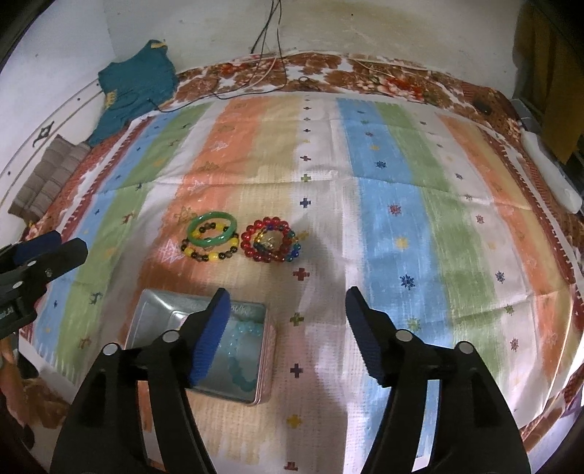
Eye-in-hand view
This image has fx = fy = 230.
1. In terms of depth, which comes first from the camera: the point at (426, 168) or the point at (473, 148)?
The point at (426, 168).
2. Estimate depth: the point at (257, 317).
About 21.1 centimetres.
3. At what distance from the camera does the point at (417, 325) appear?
About 22.3 centimetres.
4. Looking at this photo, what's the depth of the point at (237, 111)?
About 53.2 centimetres.
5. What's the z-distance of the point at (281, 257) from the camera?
About 28.7 centimetres.
